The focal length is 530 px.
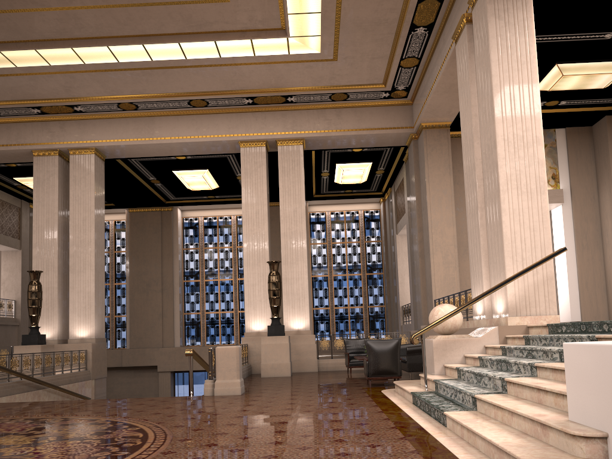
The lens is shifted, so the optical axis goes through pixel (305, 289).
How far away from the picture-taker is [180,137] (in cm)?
1443

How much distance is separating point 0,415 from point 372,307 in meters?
15.8

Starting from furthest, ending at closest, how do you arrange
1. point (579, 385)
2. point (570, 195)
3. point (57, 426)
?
point (570, 195), point (57, 426), point (579, 385)

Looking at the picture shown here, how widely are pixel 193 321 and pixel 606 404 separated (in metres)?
19.6

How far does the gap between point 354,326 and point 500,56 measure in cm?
1437

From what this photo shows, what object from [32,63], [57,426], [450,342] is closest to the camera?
[57,426]

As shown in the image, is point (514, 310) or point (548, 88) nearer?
point (514, 310)

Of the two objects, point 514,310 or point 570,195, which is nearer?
point 514,310

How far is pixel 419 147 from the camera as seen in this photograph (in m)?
14.2

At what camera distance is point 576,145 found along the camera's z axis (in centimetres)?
1435

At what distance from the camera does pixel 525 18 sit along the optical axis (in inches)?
314

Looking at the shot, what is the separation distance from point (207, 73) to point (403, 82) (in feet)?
16.0

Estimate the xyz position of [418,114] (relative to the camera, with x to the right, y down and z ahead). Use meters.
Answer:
(2.92, -4.57, 13.70)

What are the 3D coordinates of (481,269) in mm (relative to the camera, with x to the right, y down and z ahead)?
(2919, -335, 8763)

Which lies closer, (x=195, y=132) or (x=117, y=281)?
(x=195, y=132)

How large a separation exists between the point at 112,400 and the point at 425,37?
961cm

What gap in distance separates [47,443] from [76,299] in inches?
395

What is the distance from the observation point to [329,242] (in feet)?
71.2

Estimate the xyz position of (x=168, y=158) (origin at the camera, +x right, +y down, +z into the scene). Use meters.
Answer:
(-4.19, -4.03, 16.08)

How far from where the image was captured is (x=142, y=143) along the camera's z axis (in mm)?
14441

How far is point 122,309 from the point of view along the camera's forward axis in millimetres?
21643

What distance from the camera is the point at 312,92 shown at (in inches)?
538

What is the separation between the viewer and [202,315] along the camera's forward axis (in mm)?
21530
